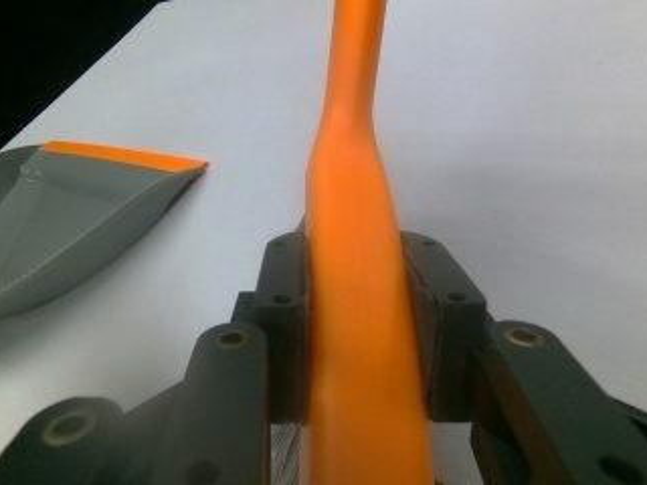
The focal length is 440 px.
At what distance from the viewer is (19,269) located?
0.813ft

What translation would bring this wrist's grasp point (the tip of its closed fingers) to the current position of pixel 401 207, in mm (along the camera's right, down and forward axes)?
(26, -21, 69)

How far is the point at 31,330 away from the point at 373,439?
0.691 ft

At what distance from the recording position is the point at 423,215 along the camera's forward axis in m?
0.175

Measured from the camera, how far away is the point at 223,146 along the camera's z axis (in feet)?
0.834

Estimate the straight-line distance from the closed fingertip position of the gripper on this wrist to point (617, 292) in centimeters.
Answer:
8.5

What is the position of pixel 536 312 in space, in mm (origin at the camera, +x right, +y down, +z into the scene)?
(66, 22, 137)

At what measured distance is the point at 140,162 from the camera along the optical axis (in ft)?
0.869

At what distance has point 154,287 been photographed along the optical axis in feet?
0.663

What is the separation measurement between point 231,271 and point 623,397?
14.3cm

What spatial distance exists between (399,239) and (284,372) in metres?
0.039

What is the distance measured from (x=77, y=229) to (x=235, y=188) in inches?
4.04

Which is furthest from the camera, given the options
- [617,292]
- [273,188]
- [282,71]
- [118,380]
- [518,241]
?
[282,71]

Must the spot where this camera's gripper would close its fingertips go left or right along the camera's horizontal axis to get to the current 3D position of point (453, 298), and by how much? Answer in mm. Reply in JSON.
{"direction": "right", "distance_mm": 17}

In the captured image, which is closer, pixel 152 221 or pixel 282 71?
pixel 152 221

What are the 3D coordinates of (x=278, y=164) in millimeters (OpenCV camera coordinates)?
(-24, -40, 226)

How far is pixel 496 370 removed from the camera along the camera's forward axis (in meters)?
0.065

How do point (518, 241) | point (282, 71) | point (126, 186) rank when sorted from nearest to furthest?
point (518, 241), point (126, 186), point (282, 71)

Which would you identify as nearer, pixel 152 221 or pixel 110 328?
pixel 110 328

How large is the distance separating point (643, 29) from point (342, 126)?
6.78 inches

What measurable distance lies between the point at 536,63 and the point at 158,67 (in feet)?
0.951

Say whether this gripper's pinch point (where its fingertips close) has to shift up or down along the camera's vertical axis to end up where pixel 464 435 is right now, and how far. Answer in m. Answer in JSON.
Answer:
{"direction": "down", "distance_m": 0.040}

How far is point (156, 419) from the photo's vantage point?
0.063m

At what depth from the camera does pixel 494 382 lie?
6.6cm

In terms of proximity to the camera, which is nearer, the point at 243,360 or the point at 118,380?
the point at 243,360

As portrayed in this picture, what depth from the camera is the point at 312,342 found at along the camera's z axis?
0.083m

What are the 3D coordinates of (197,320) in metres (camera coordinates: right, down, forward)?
(-0.053, 0.032, 0.181)
